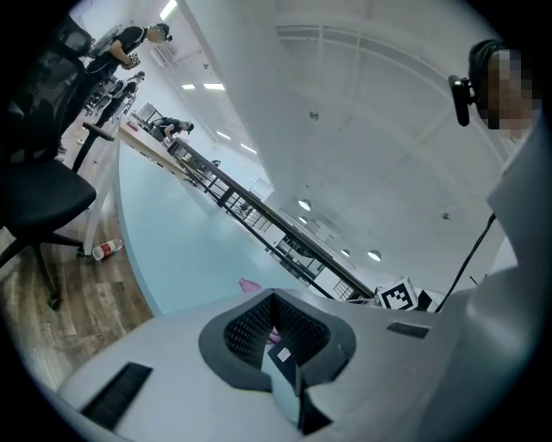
[request] Which one's nearer, pixel (x=369, y=206) or pixel (x=348, y=157)?
[reply] pixel (x=348, y=157)
[request] Next: depth of pixel (x=375, y=182) minus depth of pixel (x=262, y=101).
[reply] approx. 0.79 m
[request] depth from camera for pixel (x=379, y=165)
[reply] approx. 2.47 m
[request] How far are pixel (x=369, y=206) and pixel (x=379, y=165) from each other?
[reply] approx. 1.53 m
[request] As seen in the photo, which lies farther from the camera: pixel (x=333, y=108) or pixel (x=365, y=186)?
[reply] pixel (x=365, y=186)
[request] I need the actual distance from pixel (x=333, y=108) to pixel (x=348, y=157), not the on-screen one.
[reply] approx. 1.27 m
